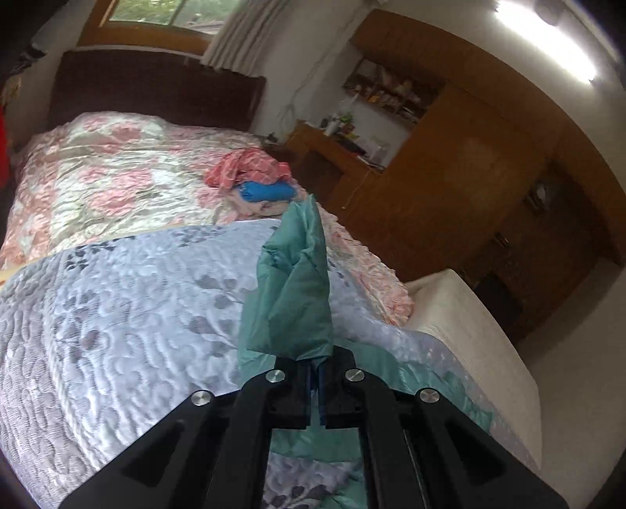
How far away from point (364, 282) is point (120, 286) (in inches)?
42.44

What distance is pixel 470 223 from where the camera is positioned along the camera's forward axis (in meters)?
1.757

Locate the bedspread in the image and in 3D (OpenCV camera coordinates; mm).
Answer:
(117, 313), at (-203, 49, 183)

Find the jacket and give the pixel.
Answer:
(294, 289)

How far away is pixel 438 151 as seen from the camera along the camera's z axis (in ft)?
5.713

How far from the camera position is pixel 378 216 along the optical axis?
2.277 m

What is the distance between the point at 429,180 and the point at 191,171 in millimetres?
1896

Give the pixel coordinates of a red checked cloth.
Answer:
(250, 168)

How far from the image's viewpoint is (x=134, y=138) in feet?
3.212

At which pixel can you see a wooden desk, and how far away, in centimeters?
(333,156), 241.4 centimeters

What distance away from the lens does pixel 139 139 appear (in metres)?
1.014

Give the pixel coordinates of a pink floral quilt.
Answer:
(109,176)

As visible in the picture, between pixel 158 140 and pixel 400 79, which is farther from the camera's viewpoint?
pixel 400 79

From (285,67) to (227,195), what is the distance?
1.820m

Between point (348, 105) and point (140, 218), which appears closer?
point (140, 218)

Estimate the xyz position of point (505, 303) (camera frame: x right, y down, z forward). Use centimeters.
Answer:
(141.0, 27.7, 131.9)

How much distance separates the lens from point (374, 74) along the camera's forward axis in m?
2.252

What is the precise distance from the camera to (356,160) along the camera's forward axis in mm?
2269

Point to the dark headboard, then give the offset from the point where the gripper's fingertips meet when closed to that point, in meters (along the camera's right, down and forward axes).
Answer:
[156, 93], offset (-1.192, -1.344, 1.037)

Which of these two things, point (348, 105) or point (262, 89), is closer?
point (262, 89)

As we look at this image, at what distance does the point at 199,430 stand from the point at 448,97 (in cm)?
249.1

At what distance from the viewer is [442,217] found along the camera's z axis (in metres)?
1.898

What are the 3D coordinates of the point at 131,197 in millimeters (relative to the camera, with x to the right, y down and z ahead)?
(-816, -307, 819)
